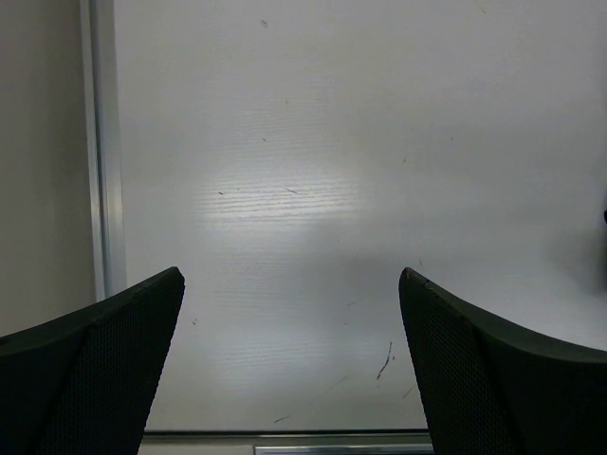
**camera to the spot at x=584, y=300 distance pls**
36.1 centimetres

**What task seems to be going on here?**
No clear task is visible; the gripper is open and holding nothing.

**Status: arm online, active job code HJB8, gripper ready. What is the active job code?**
HJB8

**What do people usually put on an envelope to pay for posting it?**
A postage stamp

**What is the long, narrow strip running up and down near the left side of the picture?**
A grey metal-looking rail or edging

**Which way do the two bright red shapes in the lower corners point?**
They're black, not red; they point upward and inward.

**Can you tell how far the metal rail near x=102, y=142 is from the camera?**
38.4 centimetres

